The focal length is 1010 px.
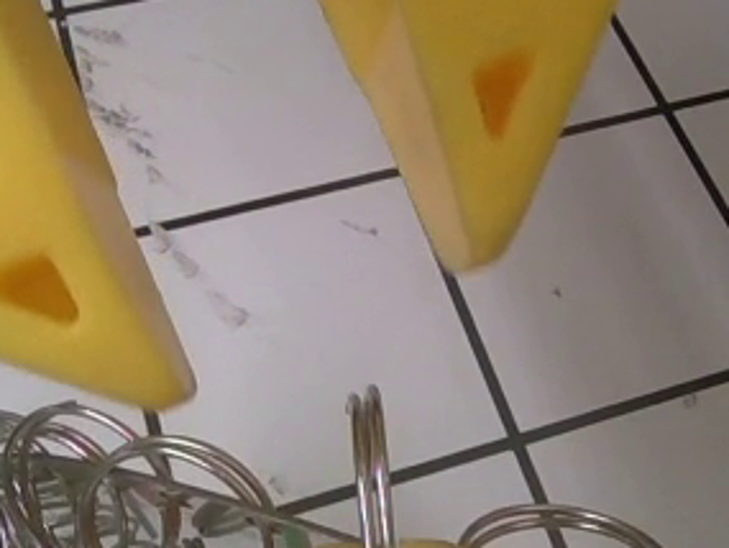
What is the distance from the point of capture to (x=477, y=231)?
7.6 centimetres

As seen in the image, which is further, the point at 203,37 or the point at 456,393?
the point at 203,37

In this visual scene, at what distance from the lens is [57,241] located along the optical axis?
0.068 m

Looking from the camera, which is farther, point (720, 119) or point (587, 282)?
point (720, 119)

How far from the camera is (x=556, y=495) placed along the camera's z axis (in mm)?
292

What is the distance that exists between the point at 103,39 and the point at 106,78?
18 millimetres

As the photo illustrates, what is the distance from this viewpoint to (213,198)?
331mm

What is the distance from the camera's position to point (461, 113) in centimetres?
7.2

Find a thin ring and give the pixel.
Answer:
(369, 464)

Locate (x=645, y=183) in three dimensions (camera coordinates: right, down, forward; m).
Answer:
(0.097, -0.031, 0.347)

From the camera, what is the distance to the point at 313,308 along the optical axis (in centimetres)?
31.5

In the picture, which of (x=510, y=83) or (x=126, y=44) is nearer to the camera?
(x=510, y=83)

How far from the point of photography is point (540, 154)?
7.5 centimetres

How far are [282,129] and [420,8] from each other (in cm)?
28.1

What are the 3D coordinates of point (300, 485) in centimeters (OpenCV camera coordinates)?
(-1.8, 5.9, 28.8)

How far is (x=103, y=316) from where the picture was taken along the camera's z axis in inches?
2.77

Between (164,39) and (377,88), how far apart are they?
0.292m

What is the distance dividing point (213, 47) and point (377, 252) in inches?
4.01
